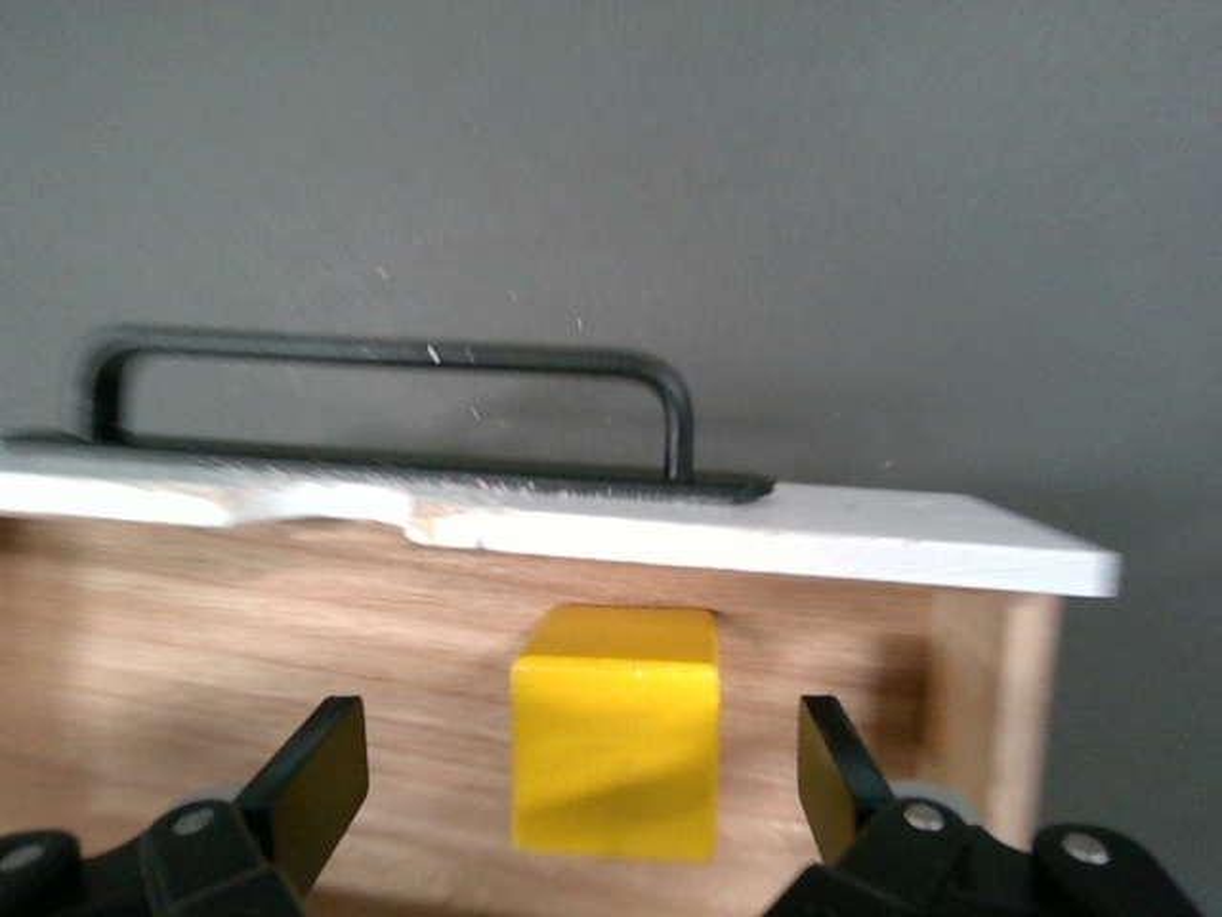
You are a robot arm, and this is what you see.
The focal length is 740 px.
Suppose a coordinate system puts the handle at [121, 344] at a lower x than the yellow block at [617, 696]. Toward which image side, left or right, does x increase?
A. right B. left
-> A.
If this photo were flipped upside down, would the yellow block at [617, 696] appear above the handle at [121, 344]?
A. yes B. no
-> A.
